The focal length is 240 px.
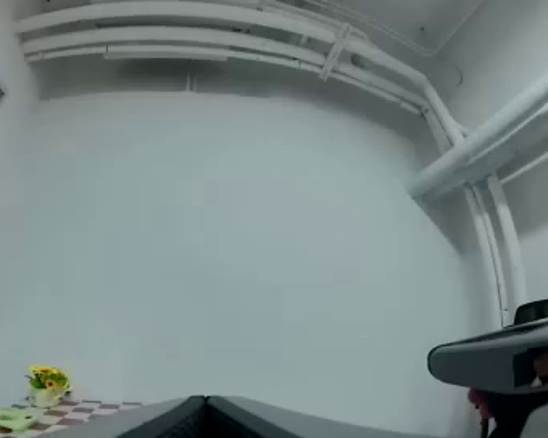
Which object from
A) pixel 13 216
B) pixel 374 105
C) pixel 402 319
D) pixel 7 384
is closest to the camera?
pixel 7 384

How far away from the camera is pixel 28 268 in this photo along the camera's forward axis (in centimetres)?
74.8

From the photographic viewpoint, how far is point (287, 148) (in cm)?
163.5

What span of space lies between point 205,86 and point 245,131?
0.52m

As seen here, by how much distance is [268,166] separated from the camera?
4.925 feet

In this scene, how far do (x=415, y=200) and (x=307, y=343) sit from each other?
4.748 feet

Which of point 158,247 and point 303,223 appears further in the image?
point 303,223

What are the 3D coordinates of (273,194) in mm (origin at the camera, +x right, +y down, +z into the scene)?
(-3, -140, 1413)

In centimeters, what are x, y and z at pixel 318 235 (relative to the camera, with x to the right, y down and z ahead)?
(24.5, 8.9, 138.9)

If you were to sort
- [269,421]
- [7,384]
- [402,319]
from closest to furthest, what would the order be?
[269,421]
[7,384]
[402,319]

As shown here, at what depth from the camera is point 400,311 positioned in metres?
1.38

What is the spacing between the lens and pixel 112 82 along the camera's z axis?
148.4cm

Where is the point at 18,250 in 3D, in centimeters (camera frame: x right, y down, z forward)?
(-120.4, 7.4, 76.3)

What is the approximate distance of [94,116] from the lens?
1.29m

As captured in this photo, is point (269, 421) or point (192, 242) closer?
point (269, 421)

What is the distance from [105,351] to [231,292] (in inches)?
24.60

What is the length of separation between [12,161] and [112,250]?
3.140 ft

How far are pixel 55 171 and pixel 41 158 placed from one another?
0.557 feet

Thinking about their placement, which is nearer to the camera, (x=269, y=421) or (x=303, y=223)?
(x=269, y=421)

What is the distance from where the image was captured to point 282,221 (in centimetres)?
134.7

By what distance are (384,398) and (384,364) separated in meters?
0.19

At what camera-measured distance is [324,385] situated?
101.5 cm

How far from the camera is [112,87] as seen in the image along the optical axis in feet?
4.78
